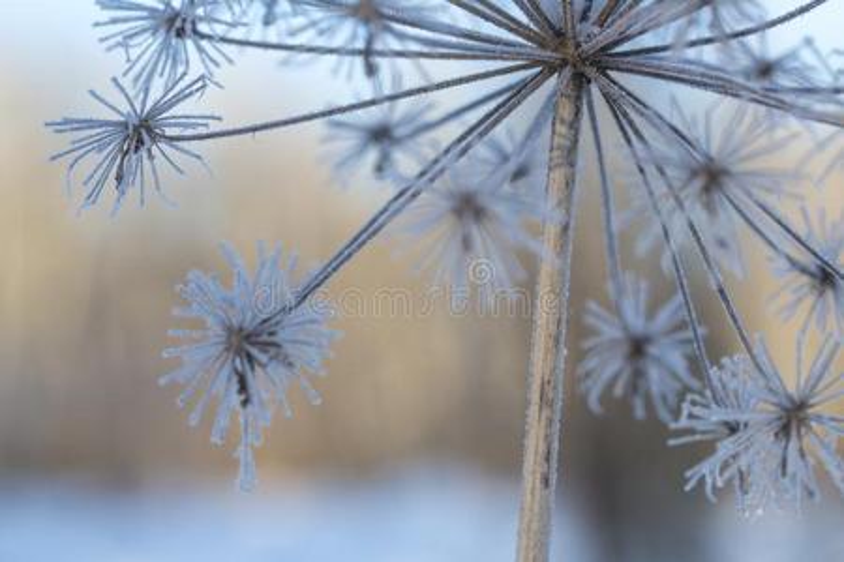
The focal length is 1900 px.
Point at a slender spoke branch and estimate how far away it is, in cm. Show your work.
Pixel: (353, 107)
Opposite edges: (165, 137), (533, 66)
Apparent span = √((533 − 165)² + (137 − 66)²) = 375 px
Physical span ≈ 6.0 cm
Distance = focal length × physical span / apparent span = 1900 × 6.0 / 375 = 30.4 cm
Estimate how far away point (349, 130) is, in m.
0.322
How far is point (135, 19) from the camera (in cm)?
31.4
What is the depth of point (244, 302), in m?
0.295
